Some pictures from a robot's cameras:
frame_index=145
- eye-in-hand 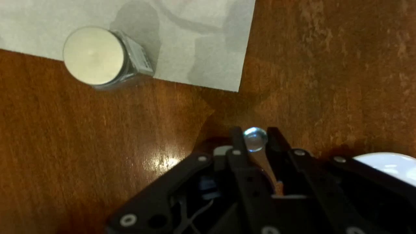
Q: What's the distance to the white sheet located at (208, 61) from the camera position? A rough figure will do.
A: roughly 28 cm
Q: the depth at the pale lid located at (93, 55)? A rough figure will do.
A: roughly 17 cm
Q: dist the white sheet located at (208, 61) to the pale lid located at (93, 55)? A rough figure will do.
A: roughly 14 cm
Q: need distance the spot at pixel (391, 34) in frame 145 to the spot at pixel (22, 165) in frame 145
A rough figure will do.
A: roughly 48 cm
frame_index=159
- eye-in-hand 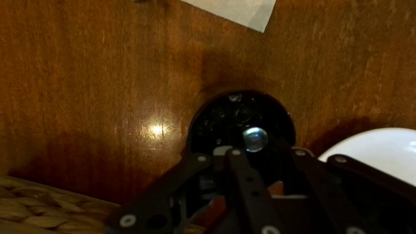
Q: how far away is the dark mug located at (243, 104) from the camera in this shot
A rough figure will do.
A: roughly 17 cm
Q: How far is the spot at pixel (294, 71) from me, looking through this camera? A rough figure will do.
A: roughly 26 cm
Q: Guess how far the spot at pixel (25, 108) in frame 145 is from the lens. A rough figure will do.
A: roughly 28 cm
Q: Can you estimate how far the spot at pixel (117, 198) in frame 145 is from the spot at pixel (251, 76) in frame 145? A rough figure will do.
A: roughly 22 cm
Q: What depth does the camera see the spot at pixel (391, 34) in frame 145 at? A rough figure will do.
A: roughly 30 cm
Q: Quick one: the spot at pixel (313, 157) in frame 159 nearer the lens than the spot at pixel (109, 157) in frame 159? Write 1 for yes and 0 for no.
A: 1
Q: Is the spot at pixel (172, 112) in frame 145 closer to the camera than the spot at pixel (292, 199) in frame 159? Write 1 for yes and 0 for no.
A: 0
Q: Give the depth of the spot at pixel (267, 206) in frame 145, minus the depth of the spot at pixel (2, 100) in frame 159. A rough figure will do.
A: -17 cm
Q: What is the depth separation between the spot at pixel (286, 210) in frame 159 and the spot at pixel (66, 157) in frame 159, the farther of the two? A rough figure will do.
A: roughly 18 cm
